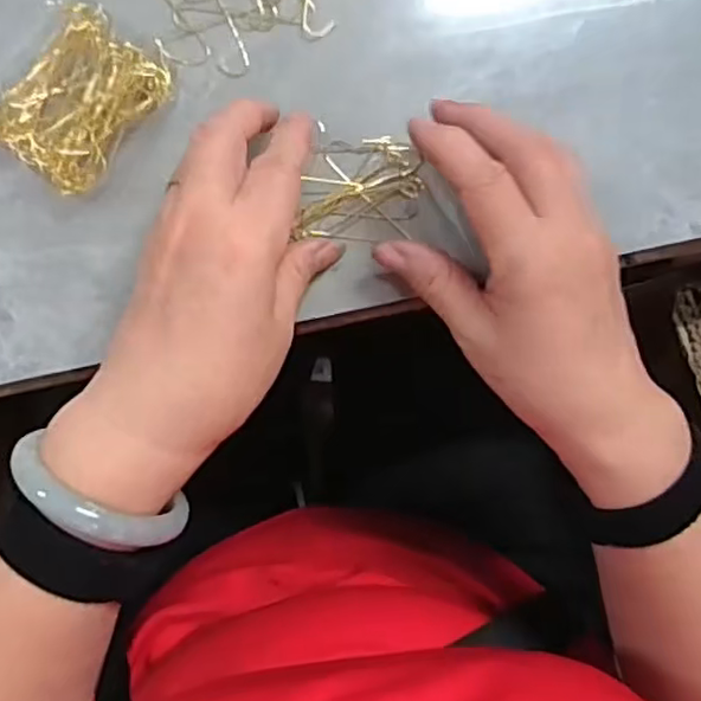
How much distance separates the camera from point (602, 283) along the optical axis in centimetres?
28.4

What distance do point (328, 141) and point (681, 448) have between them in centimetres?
20.4

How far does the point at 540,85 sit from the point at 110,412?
0.237m

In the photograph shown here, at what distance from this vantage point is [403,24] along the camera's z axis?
1.111ft

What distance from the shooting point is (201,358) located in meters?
0.261

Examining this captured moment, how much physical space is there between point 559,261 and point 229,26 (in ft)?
0.605

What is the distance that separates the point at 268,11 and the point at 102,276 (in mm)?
141

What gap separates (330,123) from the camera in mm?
334

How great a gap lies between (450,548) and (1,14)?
362 mm

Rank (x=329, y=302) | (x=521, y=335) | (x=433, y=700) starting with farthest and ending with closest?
1. (x=329, y=302)
2. (x=521, y=335)
3. (x=433, y=700)

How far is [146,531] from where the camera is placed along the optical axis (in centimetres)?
26.8

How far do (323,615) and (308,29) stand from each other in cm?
28.0

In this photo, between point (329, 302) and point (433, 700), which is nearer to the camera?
point (433, 700)

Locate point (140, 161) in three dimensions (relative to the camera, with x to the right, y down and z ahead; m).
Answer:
(-0.094, -0.084, 0.330)

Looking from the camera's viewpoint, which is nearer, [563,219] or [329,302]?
[563,219]

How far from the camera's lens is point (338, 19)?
0.336 m

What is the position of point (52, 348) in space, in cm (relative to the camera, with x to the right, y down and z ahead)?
(-12.9, -0.1, 32.2)

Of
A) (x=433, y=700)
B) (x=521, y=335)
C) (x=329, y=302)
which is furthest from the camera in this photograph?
(x=329, y=302)

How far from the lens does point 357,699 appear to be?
0.844 feet

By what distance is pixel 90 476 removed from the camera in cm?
25.9

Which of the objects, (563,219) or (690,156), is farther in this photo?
(690,156)

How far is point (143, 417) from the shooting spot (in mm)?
257

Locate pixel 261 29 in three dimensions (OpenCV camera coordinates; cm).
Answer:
(-4.0, -14.6, 33.4)
